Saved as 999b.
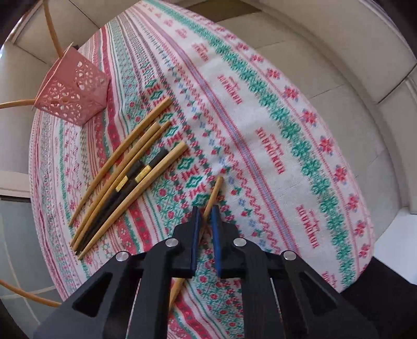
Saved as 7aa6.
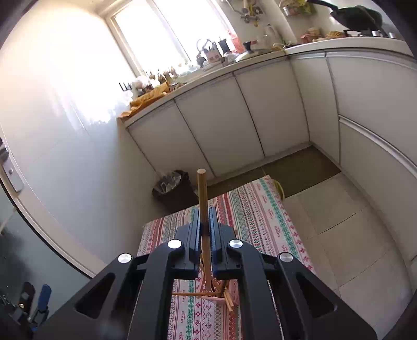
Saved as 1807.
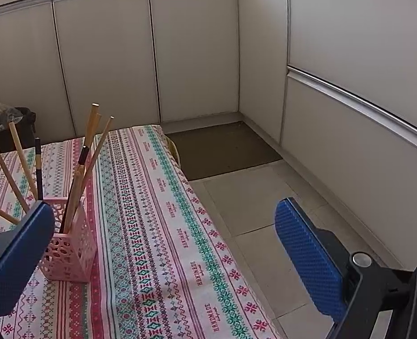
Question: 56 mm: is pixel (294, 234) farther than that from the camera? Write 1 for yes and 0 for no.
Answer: 1

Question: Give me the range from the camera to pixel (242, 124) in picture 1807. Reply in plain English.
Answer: 1432 mm or so.

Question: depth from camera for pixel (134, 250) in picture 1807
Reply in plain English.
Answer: It's about 394 mm away.

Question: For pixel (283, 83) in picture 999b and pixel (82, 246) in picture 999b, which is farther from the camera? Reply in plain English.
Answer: It's pixel (82, 246) in picture 999b.

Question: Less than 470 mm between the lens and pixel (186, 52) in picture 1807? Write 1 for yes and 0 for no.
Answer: 0

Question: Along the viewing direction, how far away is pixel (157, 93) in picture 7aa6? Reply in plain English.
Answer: 992 mm or so.

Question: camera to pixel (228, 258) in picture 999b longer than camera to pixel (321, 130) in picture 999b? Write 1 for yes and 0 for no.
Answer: 0

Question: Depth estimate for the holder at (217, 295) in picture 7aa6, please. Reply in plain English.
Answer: The holder at (217, 295) in picture 7aa6 sits about 277 mm away.

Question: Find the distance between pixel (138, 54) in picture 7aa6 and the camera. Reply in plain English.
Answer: Depth: 1253 mm.

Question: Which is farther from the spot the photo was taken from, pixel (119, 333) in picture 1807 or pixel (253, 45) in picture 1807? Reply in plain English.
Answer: Pixel (253, 45) in picture 1807 lies farther out.

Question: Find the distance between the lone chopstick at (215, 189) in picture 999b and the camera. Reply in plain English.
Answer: Around 126 mm.

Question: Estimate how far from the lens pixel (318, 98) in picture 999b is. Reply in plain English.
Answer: It's 401 mm away.

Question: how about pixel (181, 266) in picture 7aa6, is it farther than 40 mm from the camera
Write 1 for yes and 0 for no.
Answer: 1

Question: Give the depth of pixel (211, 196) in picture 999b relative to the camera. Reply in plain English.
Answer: Close to 125 mm.

